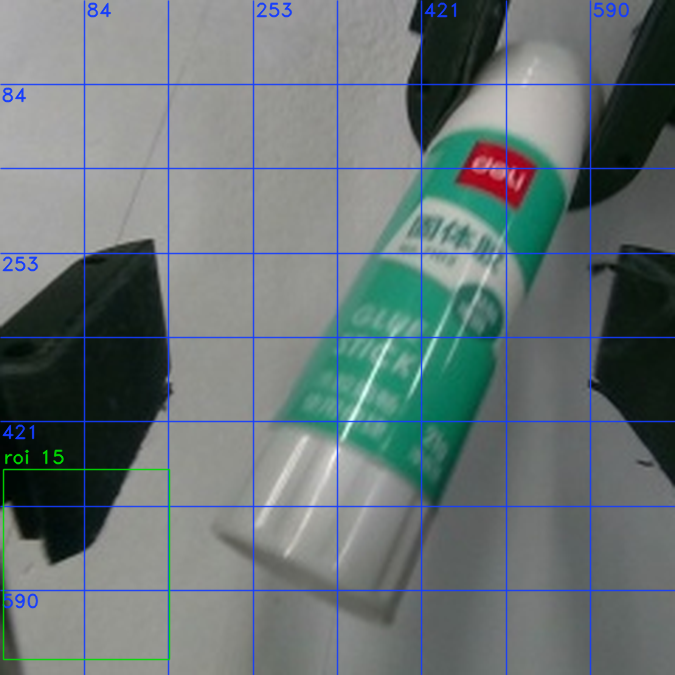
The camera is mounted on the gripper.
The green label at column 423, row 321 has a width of 21 mm.
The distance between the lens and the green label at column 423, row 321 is 80 mm.
